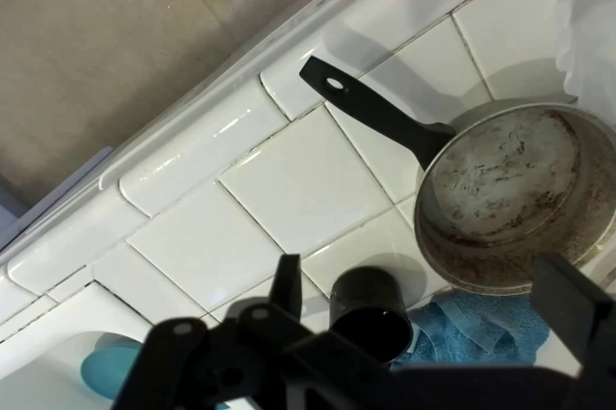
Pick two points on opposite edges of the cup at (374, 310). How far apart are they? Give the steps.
Real size ≈ 8.4 cm
Opposite edges: (334, 283), (412, 336)
Apparent size = √((412 − 334)² + (336 − 283)²) = 94 px
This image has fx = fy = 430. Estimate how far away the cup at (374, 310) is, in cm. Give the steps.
Depth = focal length × real size ÷ apparent size = 430 × 8.4 ÷ 94 = 38.4 cm
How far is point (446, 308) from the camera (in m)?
0.423
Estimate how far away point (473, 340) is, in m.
0.419
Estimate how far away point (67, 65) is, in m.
1.216
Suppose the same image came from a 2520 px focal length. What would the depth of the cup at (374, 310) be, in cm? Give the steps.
Depth = focal length × real size ÷ apparent size = 2520 × 8.4 ÷ 94 = 225.2 cm
